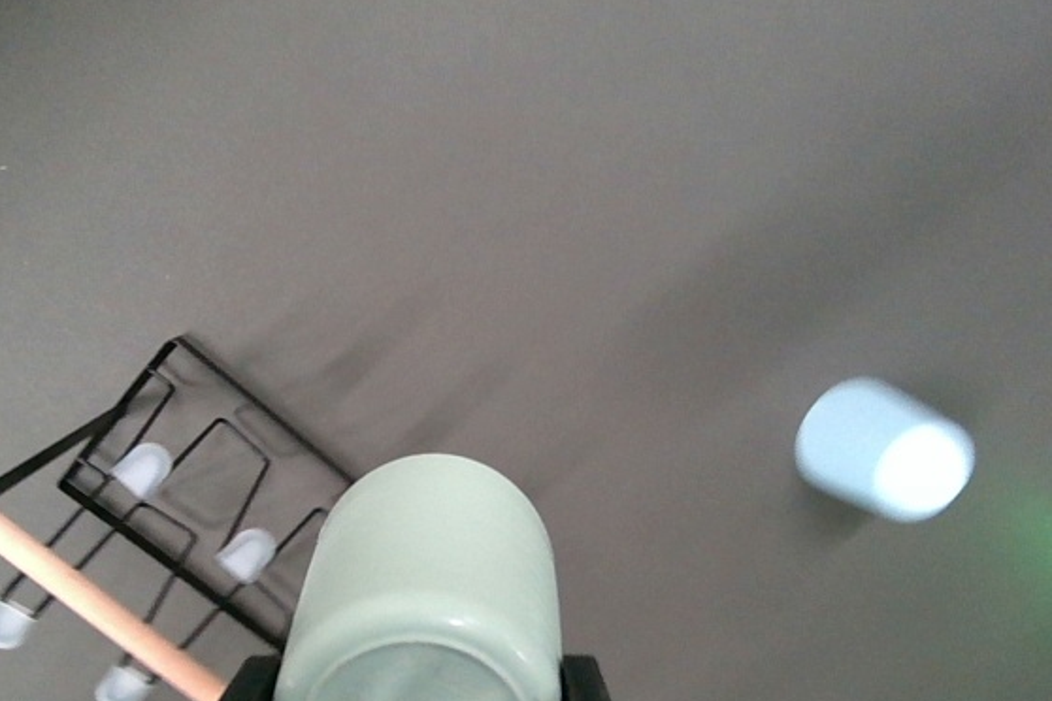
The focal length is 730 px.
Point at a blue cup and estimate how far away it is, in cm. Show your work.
Location: (883, 451)
Edges: (806, 413), (962, 491)
Size in pixels = √((962 - 806)² + (491 - 413)²) = 174 px
True size ≈ 10.4 cm
Distance = focal length × true size / size in pixels = 730 × 10.4 / 174 = 43.6 cm
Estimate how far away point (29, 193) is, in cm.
43.3
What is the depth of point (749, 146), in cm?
44.9
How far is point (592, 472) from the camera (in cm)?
50.2
